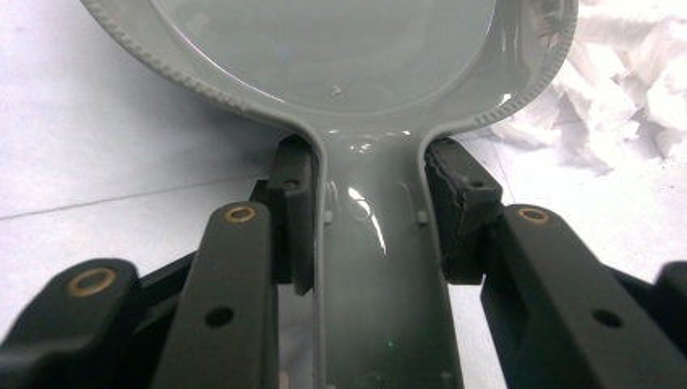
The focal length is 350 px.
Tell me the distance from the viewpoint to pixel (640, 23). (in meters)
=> About 0.154 m from the camera.
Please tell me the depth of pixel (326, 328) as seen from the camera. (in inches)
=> Depth: 2.9 in.
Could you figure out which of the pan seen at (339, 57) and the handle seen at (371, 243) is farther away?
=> The pan, it's more distant.
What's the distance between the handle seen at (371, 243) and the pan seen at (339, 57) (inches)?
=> Roughly 2.8 in.
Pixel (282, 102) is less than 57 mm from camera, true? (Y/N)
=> N
